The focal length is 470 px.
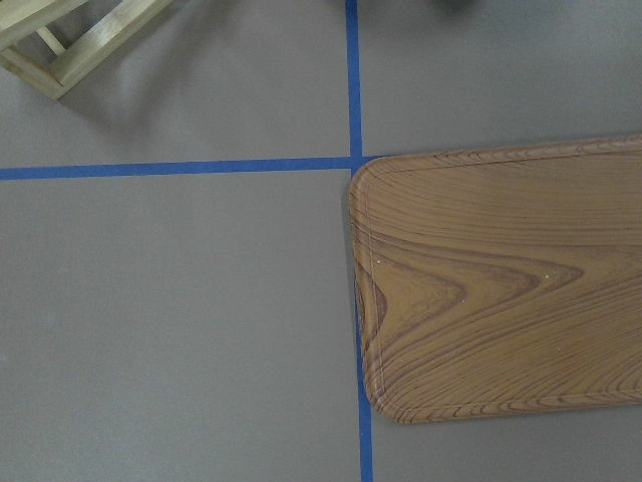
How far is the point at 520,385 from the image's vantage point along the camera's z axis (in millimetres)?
358

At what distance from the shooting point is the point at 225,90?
1.266 ft

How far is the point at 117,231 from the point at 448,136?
28.2 cm

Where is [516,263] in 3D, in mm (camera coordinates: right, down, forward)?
(151, 15, 361)

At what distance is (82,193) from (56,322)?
0.11 metres

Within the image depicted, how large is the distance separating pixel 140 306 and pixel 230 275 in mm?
77

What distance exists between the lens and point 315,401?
1.230ft

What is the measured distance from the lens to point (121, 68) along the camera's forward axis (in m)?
0.39

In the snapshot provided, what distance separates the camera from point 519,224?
1.189 ft

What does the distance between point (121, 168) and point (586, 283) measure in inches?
14.99

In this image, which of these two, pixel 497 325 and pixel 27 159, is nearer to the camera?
pixel 497 325

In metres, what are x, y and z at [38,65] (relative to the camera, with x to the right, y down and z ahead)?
(-0.210, -0.132, 0.345)

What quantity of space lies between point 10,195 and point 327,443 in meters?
0.33

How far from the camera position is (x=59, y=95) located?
380 millimetres

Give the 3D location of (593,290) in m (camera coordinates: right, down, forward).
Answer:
(0.210, 0.036, 0.360)

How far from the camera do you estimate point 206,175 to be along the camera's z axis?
0.38m

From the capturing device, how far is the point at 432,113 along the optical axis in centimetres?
38.3

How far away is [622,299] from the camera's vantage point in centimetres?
36.0

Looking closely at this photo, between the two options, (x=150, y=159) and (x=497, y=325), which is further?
(x=150, y=159)

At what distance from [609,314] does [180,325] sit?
1.108 feet

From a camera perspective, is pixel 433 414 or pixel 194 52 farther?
pixel 194 52
